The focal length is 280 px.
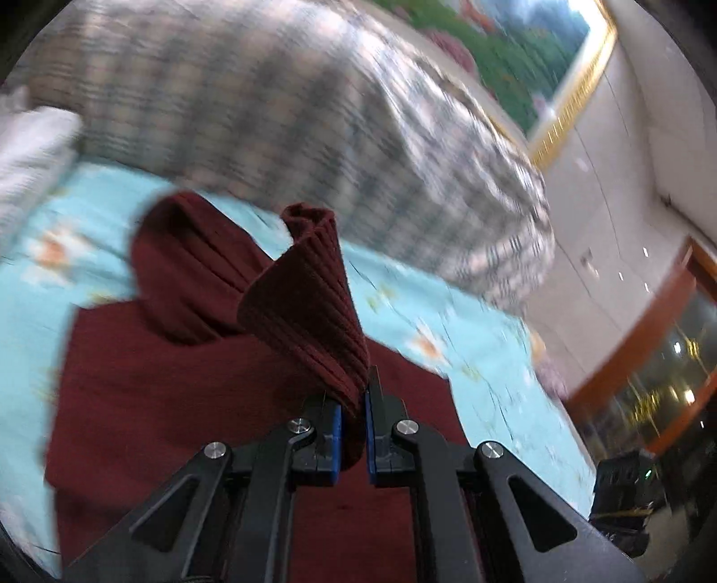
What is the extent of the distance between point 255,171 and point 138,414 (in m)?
0.358

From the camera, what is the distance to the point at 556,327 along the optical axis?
1.382 m

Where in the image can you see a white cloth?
(32, 147)

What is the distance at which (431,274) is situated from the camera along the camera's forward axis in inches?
23.25

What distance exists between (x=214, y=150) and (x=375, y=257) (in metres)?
0.331

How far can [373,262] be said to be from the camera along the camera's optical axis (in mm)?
493

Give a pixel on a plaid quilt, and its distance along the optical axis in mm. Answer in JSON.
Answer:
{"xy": [268, 112], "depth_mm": 311}

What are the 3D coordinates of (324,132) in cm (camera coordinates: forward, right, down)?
(35.2, -4.3, -25.0)

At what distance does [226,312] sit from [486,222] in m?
0.566

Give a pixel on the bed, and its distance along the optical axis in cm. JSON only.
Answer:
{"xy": [471, 337], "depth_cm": 56.3}

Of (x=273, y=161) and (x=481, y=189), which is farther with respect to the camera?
(x=481, y=189)

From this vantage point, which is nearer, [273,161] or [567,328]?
[273,161]

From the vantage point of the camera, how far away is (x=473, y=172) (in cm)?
48.5

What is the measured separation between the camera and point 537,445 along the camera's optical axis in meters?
0.424

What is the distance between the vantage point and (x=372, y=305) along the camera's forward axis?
451mm

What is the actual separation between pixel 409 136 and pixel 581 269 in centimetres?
132.4

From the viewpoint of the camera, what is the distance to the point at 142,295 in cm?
22.4

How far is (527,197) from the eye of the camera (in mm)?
577

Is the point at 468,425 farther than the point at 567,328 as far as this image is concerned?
No

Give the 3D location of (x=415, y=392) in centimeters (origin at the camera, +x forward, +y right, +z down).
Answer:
(36.3, 8.5, 12.3)
